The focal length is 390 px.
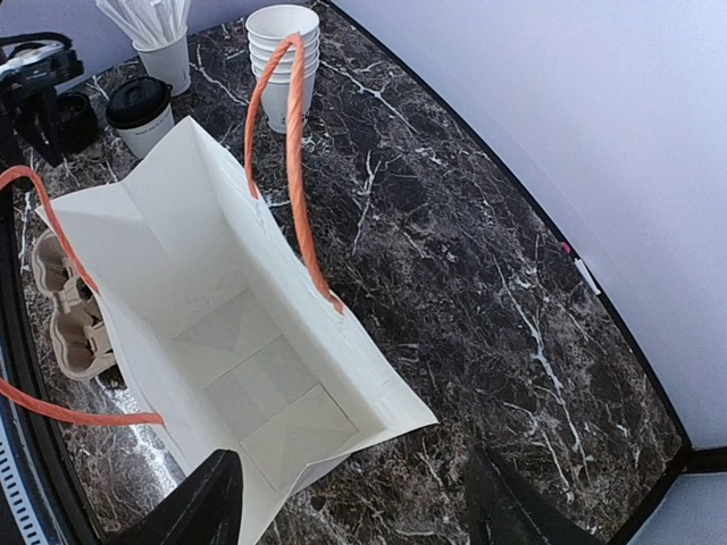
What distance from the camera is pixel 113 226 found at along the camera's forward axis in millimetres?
213

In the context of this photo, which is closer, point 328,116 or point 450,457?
point 450,457

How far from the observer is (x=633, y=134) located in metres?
0.365

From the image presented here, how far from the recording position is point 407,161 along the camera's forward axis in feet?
1.778

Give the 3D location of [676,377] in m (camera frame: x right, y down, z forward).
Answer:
(0.484, 0.156, 0.428)

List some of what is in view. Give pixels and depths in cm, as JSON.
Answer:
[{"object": "coffee", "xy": [139, 112], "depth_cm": 39.0}, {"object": "straw cup", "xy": [165, 51], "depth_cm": 46.8}]

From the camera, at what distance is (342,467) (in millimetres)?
373

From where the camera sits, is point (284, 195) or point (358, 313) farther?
point (284, 195)

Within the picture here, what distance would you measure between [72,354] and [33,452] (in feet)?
0.479

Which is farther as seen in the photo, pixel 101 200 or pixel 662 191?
pixel 662 191

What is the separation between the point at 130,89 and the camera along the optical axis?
0.399m

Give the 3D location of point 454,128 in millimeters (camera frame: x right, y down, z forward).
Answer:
(164, -232, 582)

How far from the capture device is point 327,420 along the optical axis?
0.391 m

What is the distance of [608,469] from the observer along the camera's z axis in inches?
15.28

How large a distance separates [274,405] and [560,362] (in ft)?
1.163

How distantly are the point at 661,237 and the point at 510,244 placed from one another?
21.2 cm

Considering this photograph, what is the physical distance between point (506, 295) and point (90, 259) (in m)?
0.450

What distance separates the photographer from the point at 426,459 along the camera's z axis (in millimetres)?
384
